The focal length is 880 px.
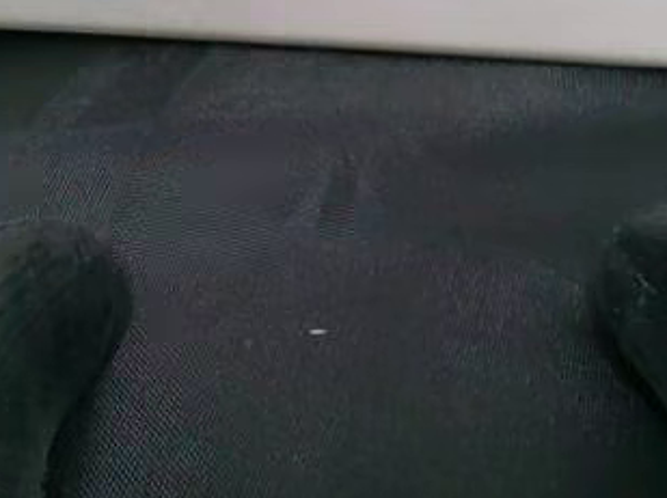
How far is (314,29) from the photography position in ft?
0.396

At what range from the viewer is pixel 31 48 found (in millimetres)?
125

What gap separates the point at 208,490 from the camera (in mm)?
94

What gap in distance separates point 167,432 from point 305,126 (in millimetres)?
48

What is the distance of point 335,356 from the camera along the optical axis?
0.336 feet

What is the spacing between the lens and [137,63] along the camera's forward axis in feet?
0.412

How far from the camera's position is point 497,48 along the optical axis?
0.400ft

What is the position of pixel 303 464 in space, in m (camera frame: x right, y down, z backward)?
(-0.003, 0.023, -0.096)

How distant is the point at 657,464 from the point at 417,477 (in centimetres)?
2.6

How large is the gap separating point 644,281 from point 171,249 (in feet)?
0.183

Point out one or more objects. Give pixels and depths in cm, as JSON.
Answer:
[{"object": "black cloth", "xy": [329, 195], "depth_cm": 11.5}]

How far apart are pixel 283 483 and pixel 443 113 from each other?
2.23 inches

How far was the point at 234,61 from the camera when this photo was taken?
0.415 ft

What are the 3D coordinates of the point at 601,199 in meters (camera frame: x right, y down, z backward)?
(0.035, -0.007, -0.117)

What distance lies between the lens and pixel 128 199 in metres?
0.115
